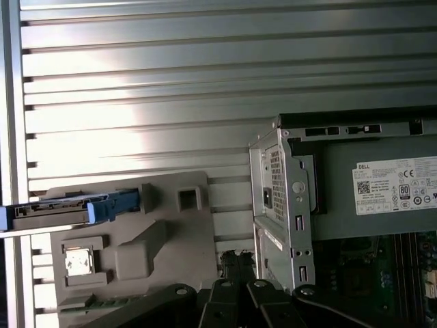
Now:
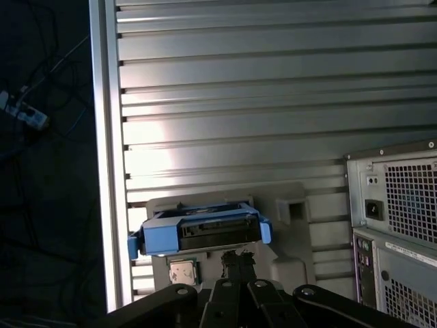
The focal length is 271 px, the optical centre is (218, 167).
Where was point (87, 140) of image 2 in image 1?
hidden
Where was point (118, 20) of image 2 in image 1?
[22, 7]
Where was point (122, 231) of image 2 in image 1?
hidden
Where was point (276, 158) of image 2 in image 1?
[180, 146]
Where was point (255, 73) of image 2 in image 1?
[159, 61]
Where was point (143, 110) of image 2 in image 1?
[46, 99]
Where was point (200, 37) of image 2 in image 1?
[105, 25]
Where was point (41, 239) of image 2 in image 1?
hidden
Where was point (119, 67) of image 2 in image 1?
[22, 55]
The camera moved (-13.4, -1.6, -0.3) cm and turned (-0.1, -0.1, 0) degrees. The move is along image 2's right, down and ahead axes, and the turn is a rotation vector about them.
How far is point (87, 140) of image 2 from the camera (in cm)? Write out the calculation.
Match in image 1: hidden, so can't triangulate
Estimated depth ≈ 117.9 cm
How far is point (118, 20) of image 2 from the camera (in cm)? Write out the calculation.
Match in image 1: (22, 7)
Lens distortion: small
Without the rotation = (22, 7) rotated by (0.1, 0.1, 0) degrees = (23, 7)
Parallax in x = 23 - 118 = -95 px
Pixels from centre = 23 - 218 = -195 px
Depth = (focal length * move right - pixels from centre * move ahead) / parallax = (271 * (-13.4) - (-195) * (-0.3)) / (-95) = (-3631.4 - 58.5) / (-95) = -3689.9 / (-95) = 38.8 cm
